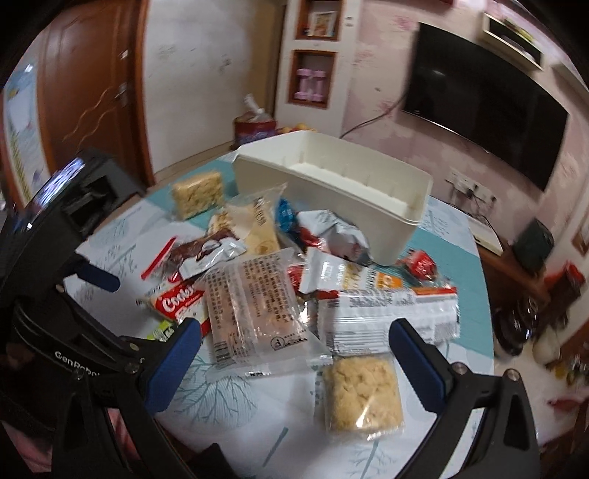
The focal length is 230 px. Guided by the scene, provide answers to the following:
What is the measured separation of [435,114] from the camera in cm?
88.5

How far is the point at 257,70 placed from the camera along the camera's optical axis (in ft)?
6.709

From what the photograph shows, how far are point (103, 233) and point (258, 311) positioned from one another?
1.126ft

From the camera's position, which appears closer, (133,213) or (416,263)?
(416,263)

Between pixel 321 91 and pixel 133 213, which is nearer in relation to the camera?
pixel 133 213

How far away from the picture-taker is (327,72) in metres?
1.028

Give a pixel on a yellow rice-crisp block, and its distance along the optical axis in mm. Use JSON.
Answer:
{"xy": [359, 394], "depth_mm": 150}

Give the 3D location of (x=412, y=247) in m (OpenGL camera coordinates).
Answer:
(0.194, 0.010, -0.338)

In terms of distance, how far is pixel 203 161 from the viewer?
2111 mm

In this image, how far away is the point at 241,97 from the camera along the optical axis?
213.2 centimetres

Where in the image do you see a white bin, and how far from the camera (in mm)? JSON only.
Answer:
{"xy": [331, 192], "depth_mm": 270}

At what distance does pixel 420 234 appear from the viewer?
0.369 m

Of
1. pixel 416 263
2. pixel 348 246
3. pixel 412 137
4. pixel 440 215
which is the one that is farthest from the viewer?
pixel 412 137

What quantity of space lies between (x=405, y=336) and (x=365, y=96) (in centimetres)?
144.0

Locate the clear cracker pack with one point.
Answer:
(254, 310)

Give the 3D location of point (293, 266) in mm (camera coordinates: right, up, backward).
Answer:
(-1, -13, -236)

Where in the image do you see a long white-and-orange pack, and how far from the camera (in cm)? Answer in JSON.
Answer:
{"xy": [387, 313], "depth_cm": 18.6}

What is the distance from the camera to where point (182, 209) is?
31.5 cm

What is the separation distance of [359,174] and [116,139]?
1.986 meters

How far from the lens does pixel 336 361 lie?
0.177m

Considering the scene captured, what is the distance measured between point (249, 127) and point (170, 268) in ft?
3.259
